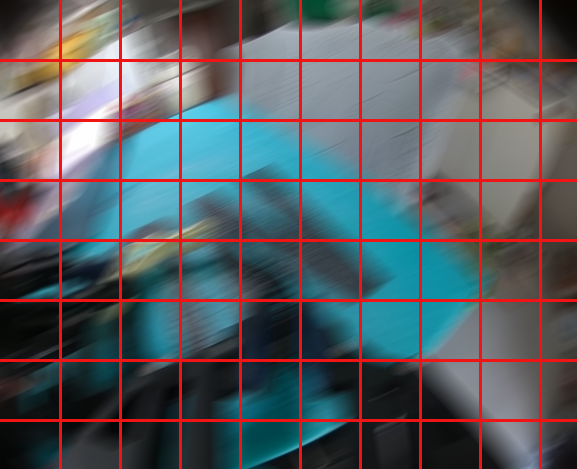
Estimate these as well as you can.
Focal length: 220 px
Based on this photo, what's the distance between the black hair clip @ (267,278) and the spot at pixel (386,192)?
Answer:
Around 9.6 in.
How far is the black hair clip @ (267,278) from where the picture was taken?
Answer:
The depth is 5.4 in.
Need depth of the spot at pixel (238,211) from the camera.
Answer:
About 7.5 in.
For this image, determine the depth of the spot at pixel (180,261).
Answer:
Looks like 6.5 in.
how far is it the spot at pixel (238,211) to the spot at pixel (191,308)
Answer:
Roughly 3.6 in in a straight line.
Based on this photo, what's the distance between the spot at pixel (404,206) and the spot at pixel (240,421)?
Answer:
roughly 12.5 in
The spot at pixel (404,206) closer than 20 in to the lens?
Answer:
yes
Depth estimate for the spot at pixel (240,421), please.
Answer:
Around 3.5 in.
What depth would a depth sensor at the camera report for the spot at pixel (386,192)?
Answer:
I'd say 11.5 in.
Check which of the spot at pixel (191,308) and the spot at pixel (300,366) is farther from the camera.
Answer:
The spot at pixel (191,308) lies farther out.
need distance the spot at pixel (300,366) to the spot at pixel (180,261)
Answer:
approx 4.8 in
